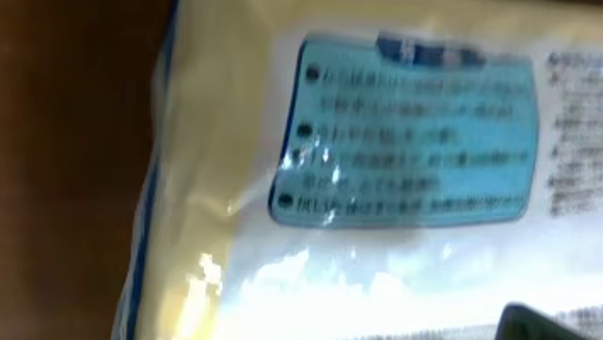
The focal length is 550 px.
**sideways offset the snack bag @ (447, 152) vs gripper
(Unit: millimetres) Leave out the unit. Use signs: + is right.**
+46

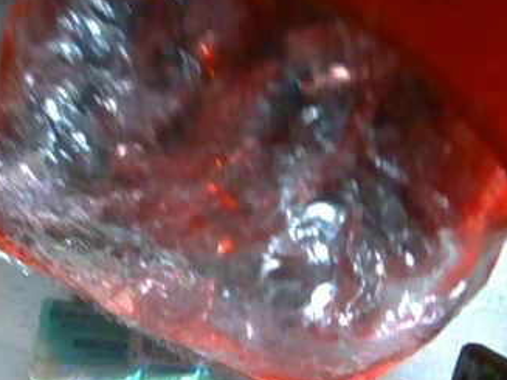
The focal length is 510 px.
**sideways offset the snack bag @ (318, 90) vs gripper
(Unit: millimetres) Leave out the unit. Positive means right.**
+13

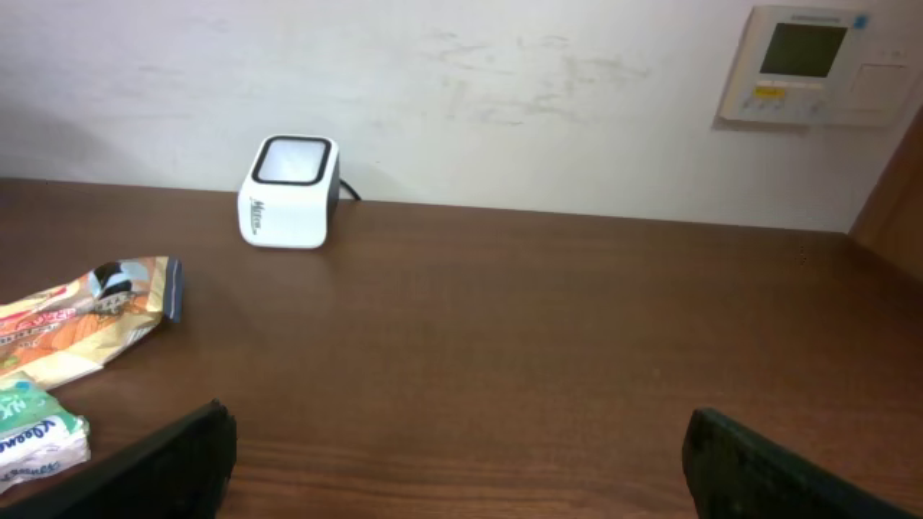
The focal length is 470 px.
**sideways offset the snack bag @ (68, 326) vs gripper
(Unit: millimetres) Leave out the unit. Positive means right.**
-274

